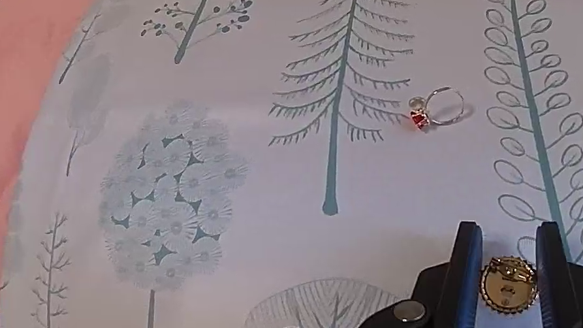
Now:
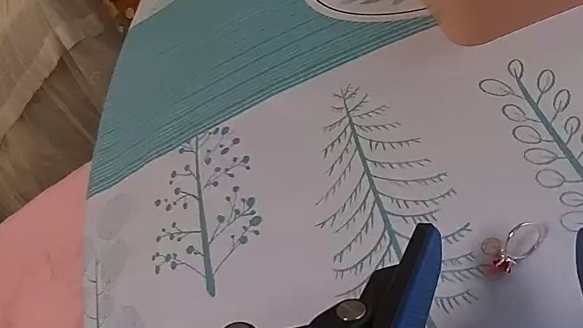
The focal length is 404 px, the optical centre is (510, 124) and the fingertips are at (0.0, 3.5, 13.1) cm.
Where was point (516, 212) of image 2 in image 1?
[452, 85]
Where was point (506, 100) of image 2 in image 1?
[494, 6]
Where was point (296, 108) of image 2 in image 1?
out of view
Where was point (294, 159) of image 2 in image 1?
out of view
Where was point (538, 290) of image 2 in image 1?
[438, 155]
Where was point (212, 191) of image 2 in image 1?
out of view
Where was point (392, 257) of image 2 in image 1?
[333, 80]
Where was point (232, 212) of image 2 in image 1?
[229, 6]
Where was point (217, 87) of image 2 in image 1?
out of view
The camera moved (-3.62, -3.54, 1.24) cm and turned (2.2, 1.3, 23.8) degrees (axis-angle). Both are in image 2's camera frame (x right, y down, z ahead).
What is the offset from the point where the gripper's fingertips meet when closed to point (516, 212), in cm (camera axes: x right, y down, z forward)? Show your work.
Same point in image 1: (452, 85)
Lens distortion: small
Without the rotation = (452, 85) rotated by (-2.2, -1.3, -23.8) degrees = (435, 129)
Shift in y = 129 - 212 = -83 px
Pixels from centre = 129 - 124 = 5 px
Depth = (focal length · move down - pixels from centre · move ahead) / shift = (404 · (-3.54) - 5 · 1.24) / (-83) = (-1430.16 - 6.2) / (-83) = -1436.36 / (-83) = 17.3 cm
Right of the camera = (x - centre x) · depth / focal length = (516 - 510) · 17.3 / 404 = 0.3 cm
Down from the camera = (y - centre y) · depth / focal length = (212 - 124) · 17.3 / 404 = 3.8 cm
Offset = (right, down, depth) - fingertips = (0.3, 3.8, 17.3) - (0.0, 3.5, 13.1) = (0.3, 0.3, 4.2) cm
Between the fingers? no
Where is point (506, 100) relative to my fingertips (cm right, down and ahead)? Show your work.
Same point in image 1: (494, 6)
Lens distortion: small
Without the rotation = (494, 6) rotated by (-2.2, -1.3, -23.8) degrees = (442, 40)
Shift in x = 442 - 506 = -64 px
Pixels from centre = 442 - 510 = -68 px
Depth = (focal length · move right - pixels from centre · move ahead) / shift = (404 · (-3.62) - (-68) · 1.24) / (-64) = (-1462.48 - (-84.32)) / (-64) = -1378.16 / (-64) = 21.5 cm
Right of the camera = (x - centre x) · depth / focal length = (506 - 510) · 21.5 / 404 = -0.2 cm
Down from the camera = (y - centre y) · depth / focal length = (100 - 124) · 21.5 / 404 = -1.3 cm
Offset = (right, down, depth) - fingertips = (-0.2, -1.3, 21.5) - (0.0, 3.5, 13.1) = (-0.2, -4.8, 8.4) cm
Between the fingers? no
